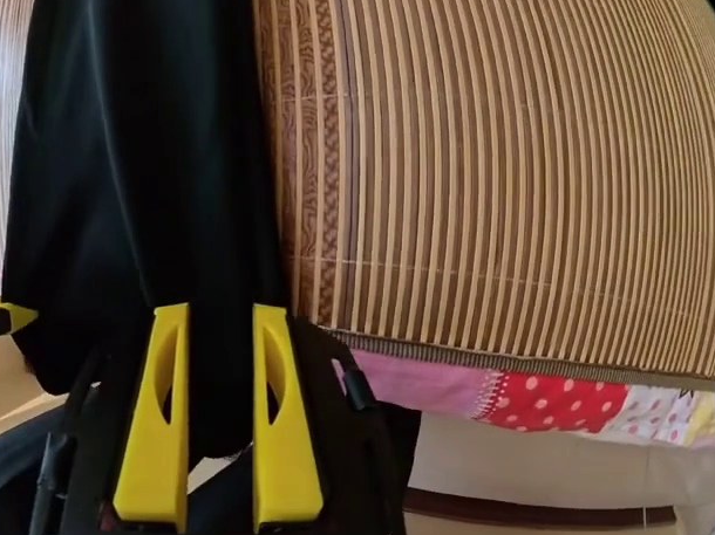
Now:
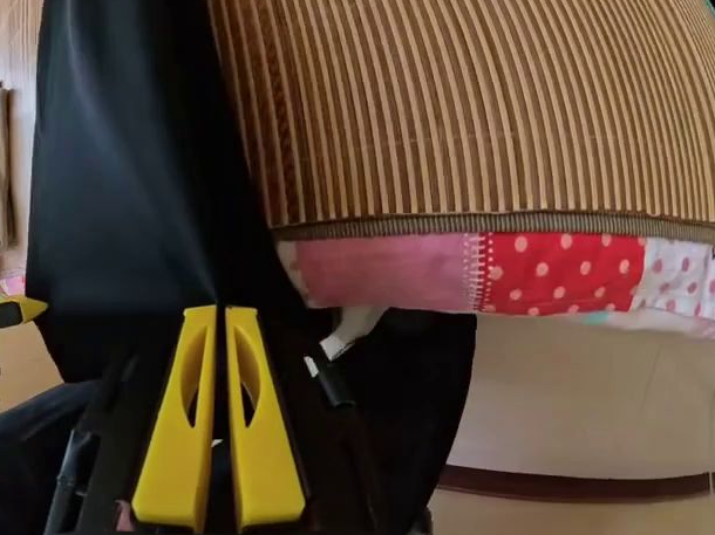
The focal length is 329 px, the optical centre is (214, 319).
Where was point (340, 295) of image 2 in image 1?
hidden
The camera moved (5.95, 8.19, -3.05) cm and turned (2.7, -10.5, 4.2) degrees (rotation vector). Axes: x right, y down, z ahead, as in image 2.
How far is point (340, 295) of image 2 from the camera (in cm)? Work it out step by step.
In image 1: hidden, so can't triangulate
Depth by eye ≈ 25.6 cm
